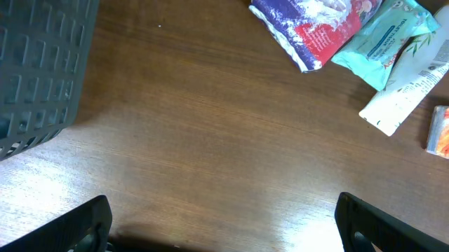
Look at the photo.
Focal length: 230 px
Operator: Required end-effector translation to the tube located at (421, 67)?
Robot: 0.276 metres right, 0.008 metres up and 0.250 metres forward.
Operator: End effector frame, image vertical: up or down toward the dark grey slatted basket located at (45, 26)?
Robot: Up, in its own frame.
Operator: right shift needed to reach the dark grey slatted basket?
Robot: no
